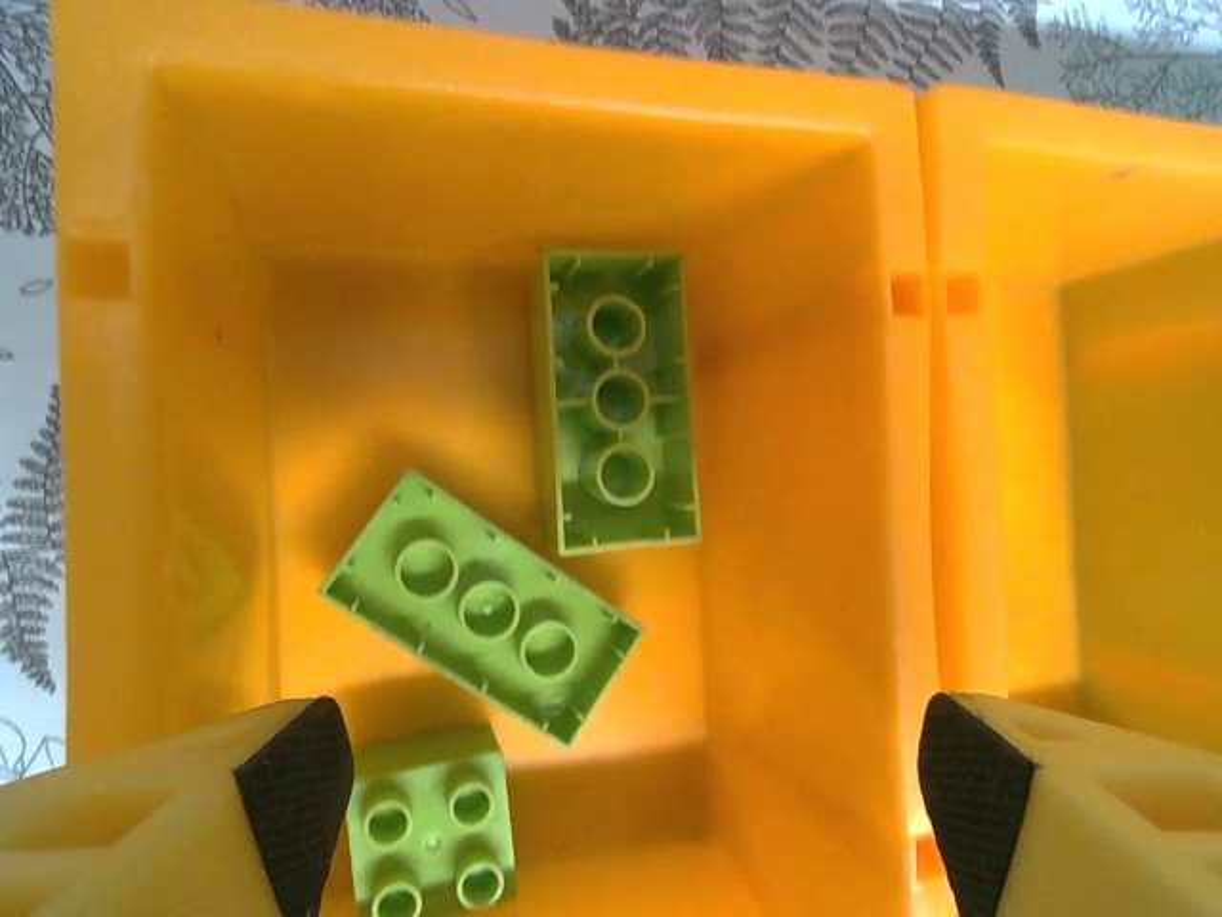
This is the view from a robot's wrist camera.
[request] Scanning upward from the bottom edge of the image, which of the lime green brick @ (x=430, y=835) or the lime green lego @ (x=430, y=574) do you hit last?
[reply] the lime green lego
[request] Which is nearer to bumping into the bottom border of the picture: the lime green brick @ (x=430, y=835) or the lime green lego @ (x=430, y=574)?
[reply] the lime green brick
